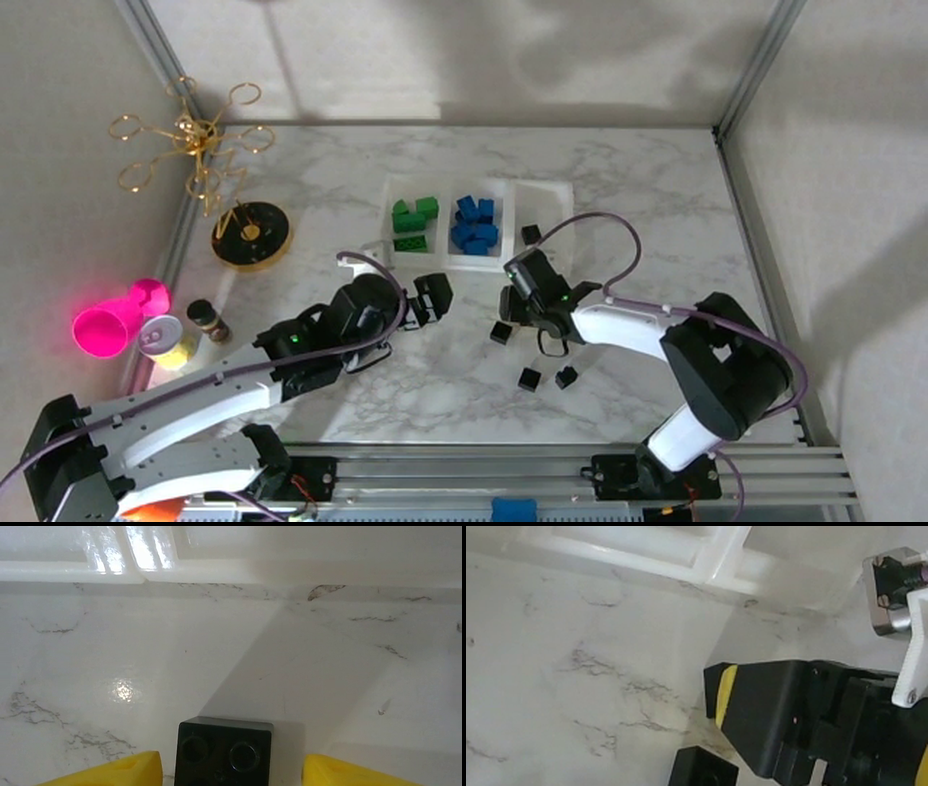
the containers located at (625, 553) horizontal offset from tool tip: Left: 1.8cm
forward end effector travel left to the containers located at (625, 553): 19.9cm
